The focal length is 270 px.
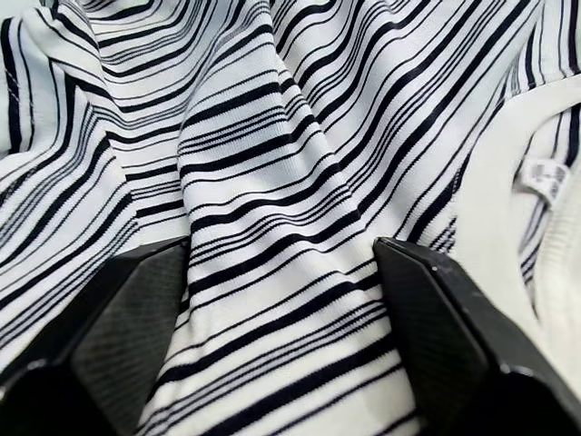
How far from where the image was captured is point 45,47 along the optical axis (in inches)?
4.53

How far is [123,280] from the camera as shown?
0.064 m

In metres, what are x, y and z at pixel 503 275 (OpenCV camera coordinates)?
(0.062, 0.013, 0.082)

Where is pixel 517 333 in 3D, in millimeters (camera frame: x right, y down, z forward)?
(43, 20, 53)

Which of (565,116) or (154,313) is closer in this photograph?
(154,313)

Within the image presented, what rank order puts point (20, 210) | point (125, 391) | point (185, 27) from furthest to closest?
point (185, 27) > point (20, 210) > point (125, 391)

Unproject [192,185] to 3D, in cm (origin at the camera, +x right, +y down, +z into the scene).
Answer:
(-3.8, -1.7, 10.2)

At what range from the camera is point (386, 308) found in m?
0.081

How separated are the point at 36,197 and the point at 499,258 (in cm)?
15.7

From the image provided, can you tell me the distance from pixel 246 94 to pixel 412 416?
12.1 centimetres

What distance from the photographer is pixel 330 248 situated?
9.6 cm

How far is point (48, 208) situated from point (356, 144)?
11.7 cm

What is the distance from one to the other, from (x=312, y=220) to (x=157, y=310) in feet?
0.185

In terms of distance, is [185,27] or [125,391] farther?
[185,27]

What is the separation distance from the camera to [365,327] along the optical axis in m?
0.081

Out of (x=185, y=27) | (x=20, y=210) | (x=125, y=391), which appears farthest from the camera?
(x=185, y=27)

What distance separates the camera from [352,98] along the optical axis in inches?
4.64

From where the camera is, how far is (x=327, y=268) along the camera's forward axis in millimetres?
88

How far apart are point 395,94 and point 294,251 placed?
0.247 feet

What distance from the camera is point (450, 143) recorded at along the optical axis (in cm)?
10.2

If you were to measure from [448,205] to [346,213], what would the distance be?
0.034m

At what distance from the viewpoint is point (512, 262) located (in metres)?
0.083

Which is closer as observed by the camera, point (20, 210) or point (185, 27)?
point (20, 210)
